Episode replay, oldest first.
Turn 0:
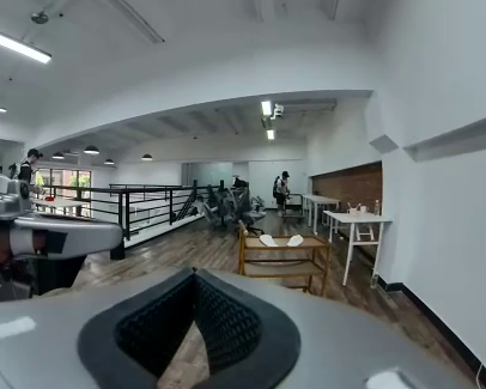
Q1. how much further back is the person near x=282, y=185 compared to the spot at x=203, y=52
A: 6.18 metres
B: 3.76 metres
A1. B: 3.76 metres

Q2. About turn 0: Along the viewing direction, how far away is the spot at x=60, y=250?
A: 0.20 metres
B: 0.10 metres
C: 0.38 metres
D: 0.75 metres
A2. B: 0.10 metres

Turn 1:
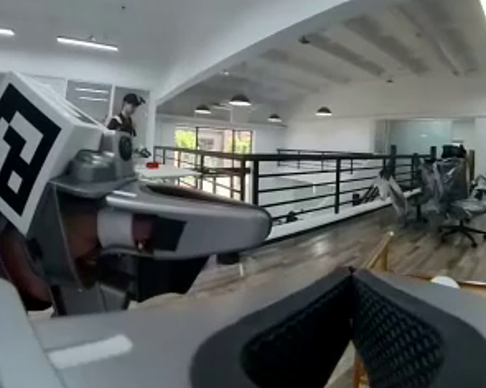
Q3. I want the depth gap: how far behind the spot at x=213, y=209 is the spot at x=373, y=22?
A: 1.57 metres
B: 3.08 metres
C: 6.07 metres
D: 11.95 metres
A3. B: 3.08 metres

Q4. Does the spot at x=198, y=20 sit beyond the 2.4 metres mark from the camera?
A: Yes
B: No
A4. A: Yes

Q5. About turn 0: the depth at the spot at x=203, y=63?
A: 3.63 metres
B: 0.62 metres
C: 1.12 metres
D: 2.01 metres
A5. D: 2.01 metres

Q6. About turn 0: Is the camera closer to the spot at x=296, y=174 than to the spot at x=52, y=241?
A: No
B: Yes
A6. A: No

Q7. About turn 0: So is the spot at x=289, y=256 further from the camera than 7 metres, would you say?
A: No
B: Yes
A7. A: No

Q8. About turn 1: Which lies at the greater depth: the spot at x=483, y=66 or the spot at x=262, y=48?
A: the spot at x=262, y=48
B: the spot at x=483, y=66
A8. B: the spot at x=483, y=66

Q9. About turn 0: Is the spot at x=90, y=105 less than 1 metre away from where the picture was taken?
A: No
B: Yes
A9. A: No

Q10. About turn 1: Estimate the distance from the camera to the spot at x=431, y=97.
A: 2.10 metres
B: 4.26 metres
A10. B: 4.26 metres

